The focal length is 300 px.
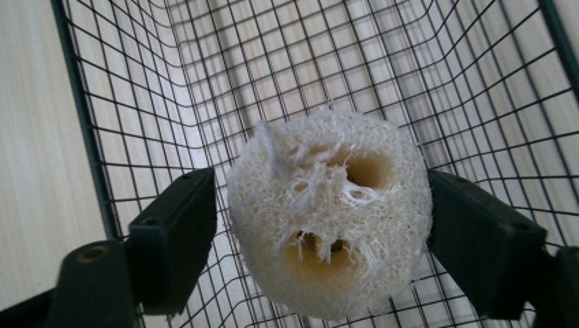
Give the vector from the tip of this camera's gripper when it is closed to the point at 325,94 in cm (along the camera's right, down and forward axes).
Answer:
(1.2, -4.5, 5.4)

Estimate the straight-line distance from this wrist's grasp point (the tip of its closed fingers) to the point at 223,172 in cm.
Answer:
8.0

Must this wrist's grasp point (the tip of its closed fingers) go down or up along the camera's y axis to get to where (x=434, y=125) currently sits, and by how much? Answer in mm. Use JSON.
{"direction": "up", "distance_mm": 27}

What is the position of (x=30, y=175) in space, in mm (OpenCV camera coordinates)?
(-173, 8, 198)

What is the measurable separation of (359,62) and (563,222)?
13.0 cm

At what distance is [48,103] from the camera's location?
0.20m

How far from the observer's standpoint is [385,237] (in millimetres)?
84

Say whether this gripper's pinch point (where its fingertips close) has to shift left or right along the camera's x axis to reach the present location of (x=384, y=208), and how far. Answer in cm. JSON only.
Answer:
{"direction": "right", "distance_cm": 1.8}

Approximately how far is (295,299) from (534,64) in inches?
6.45

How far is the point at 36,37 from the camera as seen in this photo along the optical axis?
0.20 meters

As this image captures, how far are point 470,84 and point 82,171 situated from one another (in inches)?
9.32

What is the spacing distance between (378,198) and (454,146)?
95 mm

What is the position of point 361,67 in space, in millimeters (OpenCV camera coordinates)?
(40, -53, 165)

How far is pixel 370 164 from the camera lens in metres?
0.08

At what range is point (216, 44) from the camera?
0.18m

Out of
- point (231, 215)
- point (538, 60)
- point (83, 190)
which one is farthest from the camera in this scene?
point (83, 190)

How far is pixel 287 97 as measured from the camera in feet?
0.56

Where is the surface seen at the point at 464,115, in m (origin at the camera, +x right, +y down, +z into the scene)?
(0.092, -0.025, 0.154)

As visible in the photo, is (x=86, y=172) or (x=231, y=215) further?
(x=86, y=172)

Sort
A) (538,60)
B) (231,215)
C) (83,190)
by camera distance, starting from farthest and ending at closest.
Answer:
(83,190)
(538,60)
(231,215)

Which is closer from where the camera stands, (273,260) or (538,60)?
(273,260)

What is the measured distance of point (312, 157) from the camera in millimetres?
83

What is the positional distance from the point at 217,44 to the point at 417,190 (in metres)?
0.15

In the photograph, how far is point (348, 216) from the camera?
8.4 centimetres

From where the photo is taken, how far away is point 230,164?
0.576 feet

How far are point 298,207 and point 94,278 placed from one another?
4.9 centimetres
